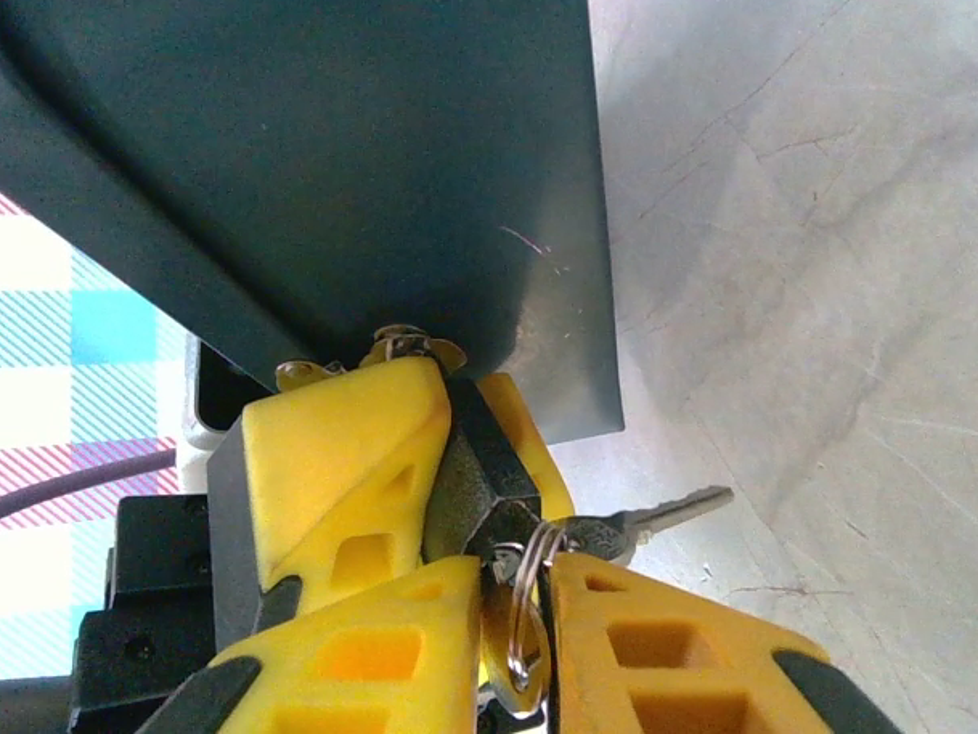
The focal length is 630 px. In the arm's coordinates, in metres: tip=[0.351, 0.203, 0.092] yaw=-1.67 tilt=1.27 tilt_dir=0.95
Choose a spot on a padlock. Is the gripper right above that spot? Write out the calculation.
Padlock: at (485, 501)
Going straight down, the gripper lands at: (904, 535)
Error right in the picture ~ 0.002 m
Error up in the picture ~ 0.013 m
Picture right, in the arm's axes = (cos(yaw), sin(yaw)) = (cos(-1.67), sin(-1.67)) = (-0.099, -0.995)
Picture up, in the arm's axes = (-sin(yaw), cos(yaw)) = (0.995, -0.099)
Move = error right * picture right + error up * picture up = 0.002 * (-0.099, -0.995) + 0.013 * (0.995, -0.099) = (0.013, -0.003) m
New position = tip + move = (0.351, 0.203) + (0.013, -0.003) = (0.364, 0.200) m
Length of the move = sqrt(0.013**2 + (-0.003)**2) = 0.013 m
Lined up (within 0.02 m)? 0.013 < 0.02, so yes
